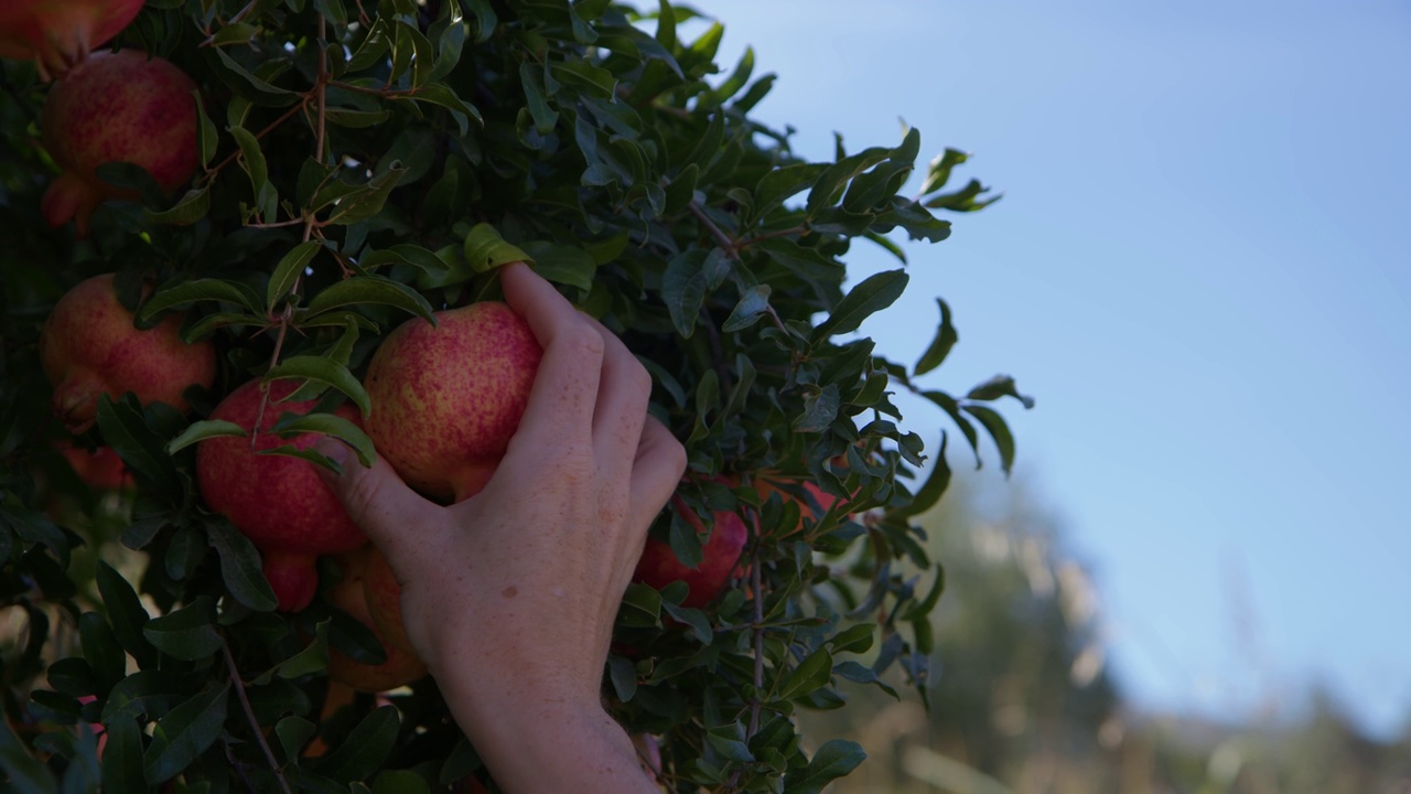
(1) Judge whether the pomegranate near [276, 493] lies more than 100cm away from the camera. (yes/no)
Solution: no
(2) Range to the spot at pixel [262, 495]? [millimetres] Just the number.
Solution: 667
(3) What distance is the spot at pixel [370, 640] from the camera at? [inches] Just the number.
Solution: 27.4
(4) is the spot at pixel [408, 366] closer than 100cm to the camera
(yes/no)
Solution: yes
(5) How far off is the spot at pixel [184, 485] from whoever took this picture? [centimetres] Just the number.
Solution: 67.6
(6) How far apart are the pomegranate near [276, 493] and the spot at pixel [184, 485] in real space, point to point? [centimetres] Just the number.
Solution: 4.1
